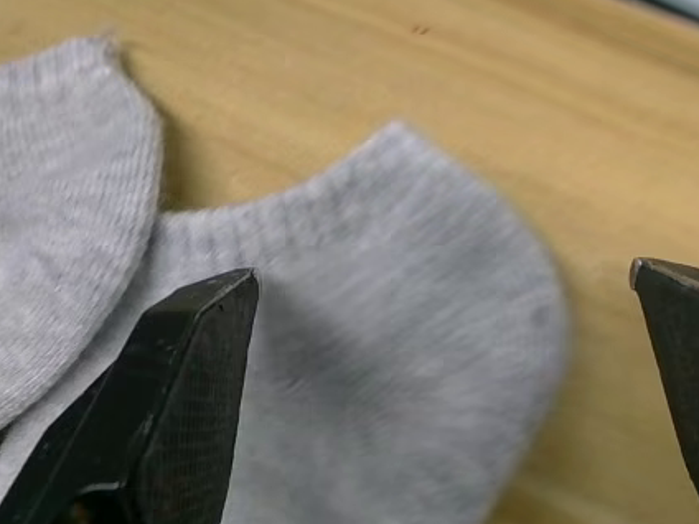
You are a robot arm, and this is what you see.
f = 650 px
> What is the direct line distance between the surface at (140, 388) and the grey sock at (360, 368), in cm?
The direct distance between the surface at (140, 388) and the grey sock at (360, 368) works out to 5.1cm.
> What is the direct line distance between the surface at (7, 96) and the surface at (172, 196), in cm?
The direct distance between the surface at (7, 96) and the surface at (172, 196) works out to 4.0cm.
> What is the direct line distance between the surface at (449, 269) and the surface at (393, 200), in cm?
The direct distance between the surface at (449, 269) and the surface at (393, 200) works out to 1.6cm.
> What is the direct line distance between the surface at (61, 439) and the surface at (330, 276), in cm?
The direct distance between the surface at (61, 439) and the surface at (330, 276) works out to 5.9cm.
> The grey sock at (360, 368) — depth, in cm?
Along the camera's viewing axis, the grey sock at (360, 368) is 11.4cm out.
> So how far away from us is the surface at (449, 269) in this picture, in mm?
Looking through the camera, the surface at (449, 269) is about 116mm away.
